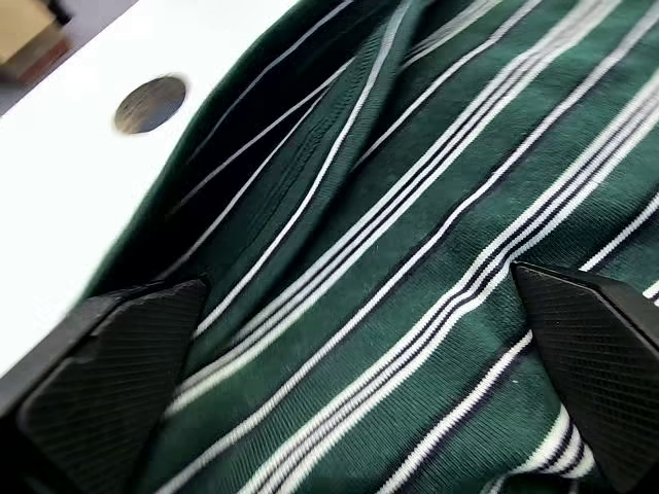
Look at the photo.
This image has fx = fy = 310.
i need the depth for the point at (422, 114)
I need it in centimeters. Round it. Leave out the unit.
12
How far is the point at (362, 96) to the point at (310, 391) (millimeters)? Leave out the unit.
106
